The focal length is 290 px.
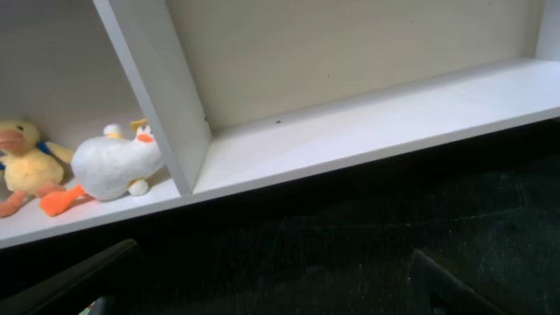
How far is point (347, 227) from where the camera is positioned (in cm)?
34.5

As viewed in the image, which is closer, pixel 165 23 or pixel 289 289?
pixel 289 289

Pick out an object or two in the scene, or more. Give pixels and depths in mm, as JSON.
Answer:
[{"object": "white plush duck", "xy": [109, 166], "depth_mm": 321}, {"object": "yellow plush duck", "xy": [26, 162], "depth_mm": 392}]

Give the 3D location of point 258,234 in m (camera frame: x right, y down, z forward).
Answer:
(-0.026, 0.096, 0.370)

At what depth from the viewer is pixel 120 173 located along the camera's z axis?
0.326m

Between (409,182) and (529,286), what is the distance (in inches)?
6.96

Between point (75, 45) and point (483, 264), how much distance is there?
1.801ft

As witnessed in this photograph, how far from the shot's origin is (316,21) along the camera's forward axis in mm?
431

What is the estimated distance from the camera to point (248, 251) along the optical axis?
1.145ft

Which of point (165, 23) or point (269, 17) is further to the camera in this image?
point (269, 17)

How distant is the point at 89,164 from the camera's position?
1.051 ft

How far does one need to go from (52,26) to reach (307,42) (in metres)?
0.352

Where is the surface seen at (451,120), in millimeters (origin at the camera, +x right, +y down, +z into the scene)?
(202, -46, 332)

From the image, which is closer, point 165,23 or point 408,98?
point 165,23

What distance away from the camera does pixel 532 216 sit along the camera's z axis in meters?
0.298

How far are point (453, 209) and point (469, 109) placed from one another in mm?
123

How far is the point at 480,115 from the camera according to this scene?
0.328 m

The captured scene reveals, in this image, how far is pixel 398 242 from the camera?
0.308 metres
